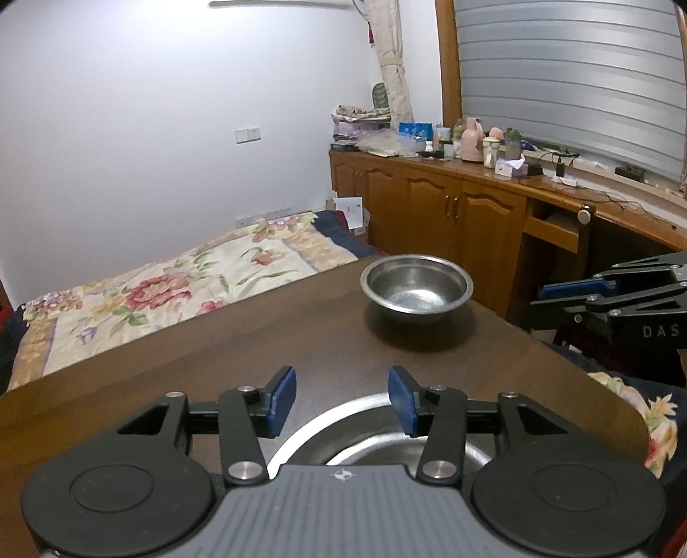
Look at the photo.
<question>Point to a small bowl. Don't guess: give not visible if it isn't shown.</question>
<answer><416, 288></answer>
